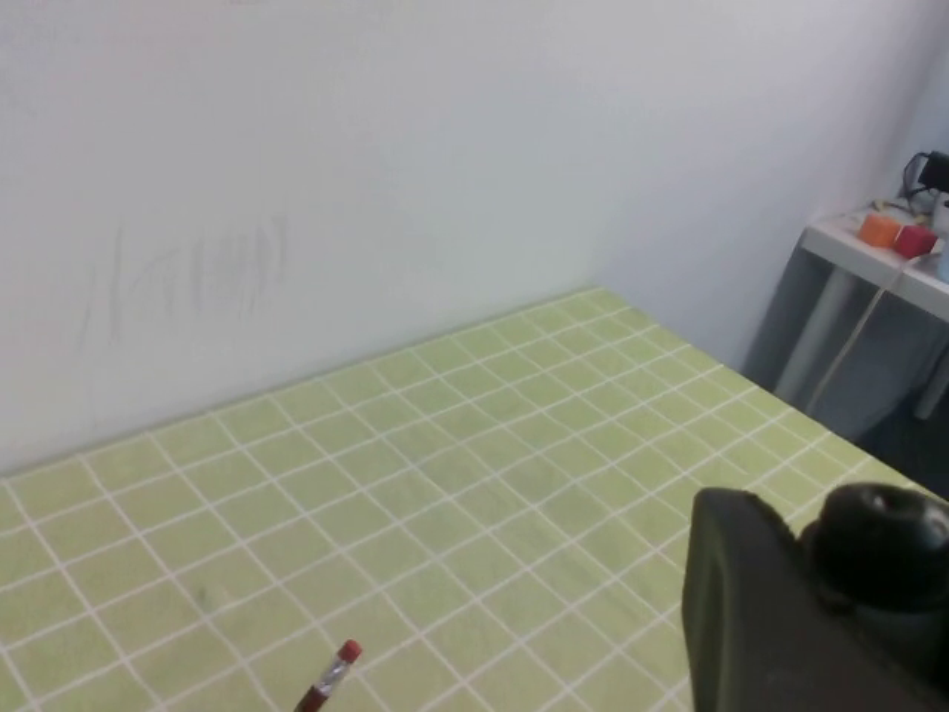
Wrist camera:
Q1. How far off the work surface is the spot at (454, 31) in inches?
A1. 10.5 inches

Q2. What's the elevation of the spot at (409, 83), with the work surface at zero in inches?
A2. 9.2 inches

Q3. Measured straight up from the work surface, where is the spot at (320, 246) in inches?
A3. 4.5 inches

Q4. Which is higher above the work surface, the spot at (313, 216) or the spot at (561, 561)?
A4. the spot at (313, 216)

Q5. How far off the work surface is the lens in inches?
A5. 16.9 inches

